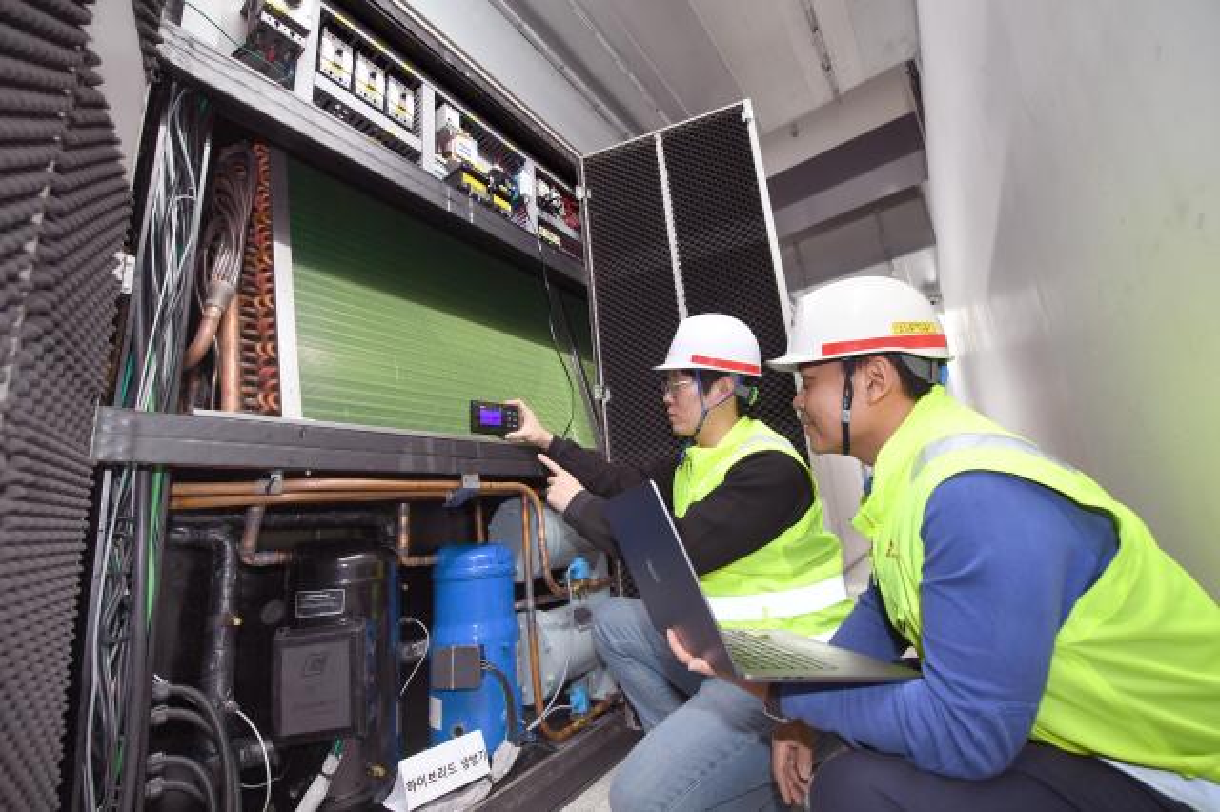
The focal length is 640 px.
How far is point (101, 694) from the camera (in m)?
0.91
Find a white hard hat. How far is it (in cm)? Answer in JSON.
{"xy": [862, 323], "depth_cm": 100.5}
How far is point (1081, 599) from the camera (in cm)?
73.1
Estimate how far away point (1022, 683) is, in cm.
69.2
